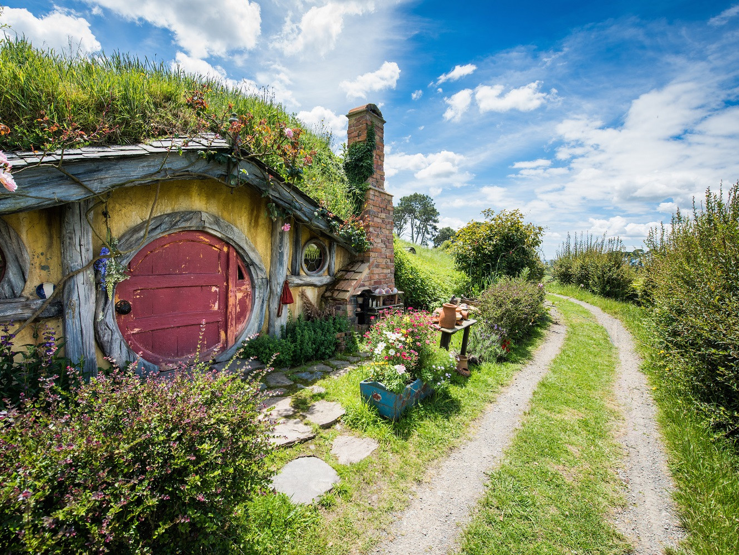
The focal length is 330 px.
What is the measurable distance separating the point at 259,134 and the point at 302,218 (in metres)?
1.49

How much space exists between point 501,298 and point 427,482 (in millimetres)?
5591

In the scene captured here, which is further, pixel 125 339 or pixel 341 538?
pixel 125 339

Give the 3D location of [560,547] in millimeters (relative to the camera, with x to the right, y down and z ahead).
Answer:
(1509, 2146, 2712)

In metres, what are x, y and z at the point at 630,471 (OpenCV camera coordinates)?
(2.85, 2.13, 3.78)

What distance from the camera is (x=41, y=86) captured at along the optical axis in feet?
12.2

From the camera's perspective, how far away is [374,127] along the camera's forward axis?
25.2 feet

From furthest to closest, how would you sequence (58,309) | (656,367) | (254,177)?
(656,367), (254,177), (58,309)

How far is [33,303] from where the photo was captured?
10.8ft

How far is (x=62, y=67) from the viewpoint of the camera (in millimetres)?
4499

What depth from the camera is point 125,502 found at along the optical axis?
5.11ft

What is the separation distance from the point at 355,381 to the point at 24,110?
206 inches

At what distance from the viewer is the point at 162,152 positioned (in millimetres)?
3814

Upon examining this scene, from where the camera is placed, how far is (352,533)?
8.43 feet

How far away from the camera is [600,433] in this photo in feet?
14.8

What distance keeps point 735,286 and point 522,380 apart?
3131 millimetres

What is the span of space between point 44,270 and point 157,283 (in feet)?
3.82

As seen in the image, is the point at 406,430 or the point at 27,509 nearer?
the point at 27,509

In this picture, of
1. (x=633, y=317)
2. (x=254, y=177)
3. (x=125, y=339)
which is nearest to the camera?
(x=125, y=339)

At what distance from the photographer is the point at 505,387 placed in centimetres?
575

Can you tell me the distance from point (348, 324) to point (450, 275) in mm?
6054

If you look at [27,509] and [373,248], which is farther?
[373,248]

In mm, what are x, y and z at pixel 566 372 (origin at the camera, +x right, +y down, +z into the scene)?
(3805, 1837, 6631)
